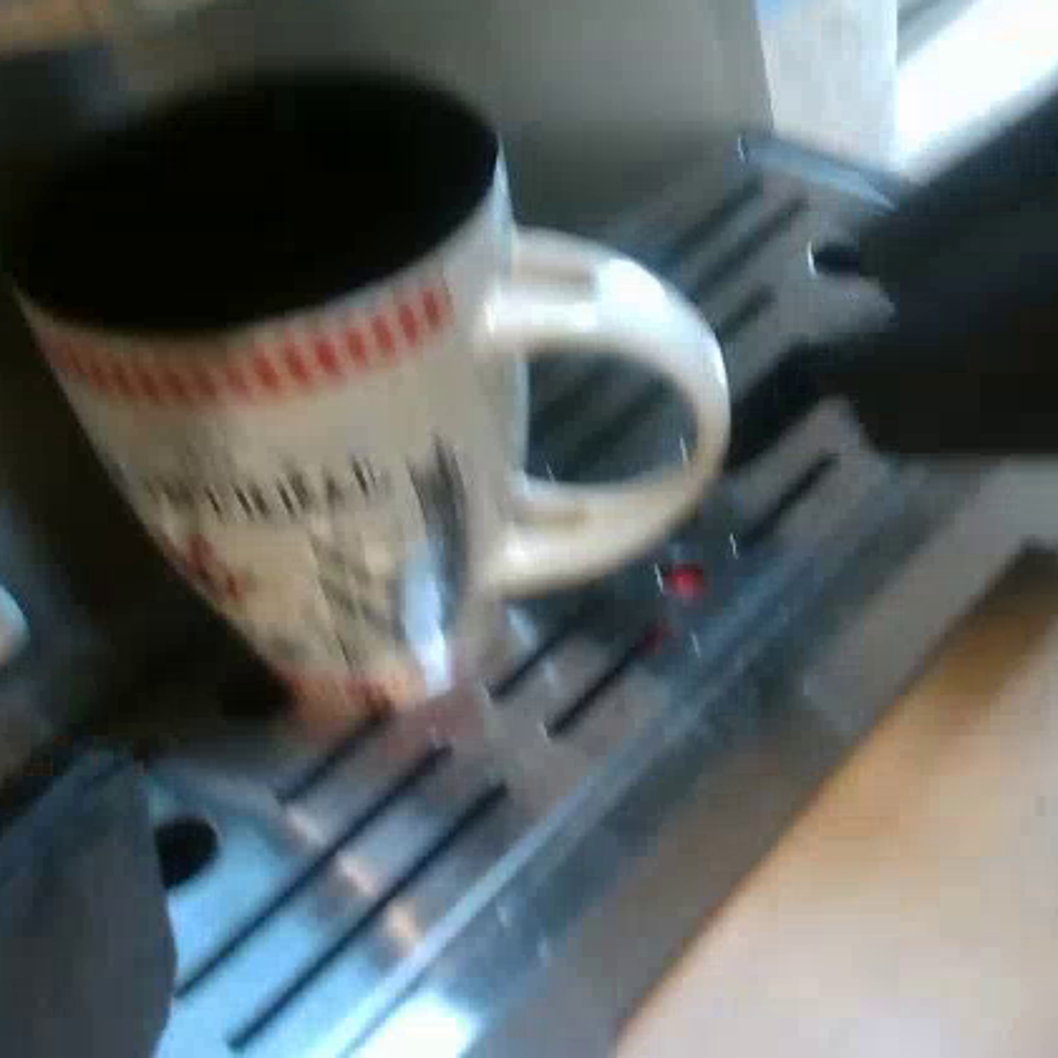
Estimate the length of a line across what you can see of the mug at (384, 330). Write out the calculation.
Physical span ≈ 8.5 cm
Opposite edges: (151, 540), (513, 215)
Span in pixels = √((513 - 151)² + (540 - 215)²) = 486 px
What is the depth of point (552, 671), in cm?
30.3
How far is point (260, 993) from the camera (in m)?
0.26
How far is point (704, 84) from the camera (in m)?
0.42
